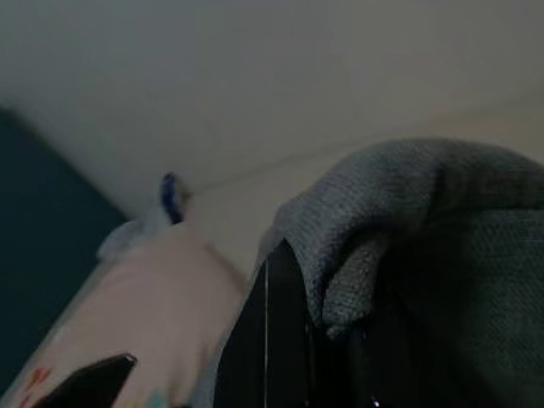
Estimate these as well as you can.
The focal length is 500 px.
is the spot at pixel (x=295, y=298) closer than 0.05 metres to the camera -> no
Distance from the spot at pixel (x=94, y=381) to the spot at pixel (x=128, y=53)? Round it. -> Approximately 0.76 metres.
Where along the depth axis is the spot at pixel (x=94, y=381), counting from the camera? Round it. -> The depth is 0.26 metres.
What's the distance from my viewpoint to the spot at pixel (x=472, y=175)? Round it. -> Its depth is about 0.09 metres.
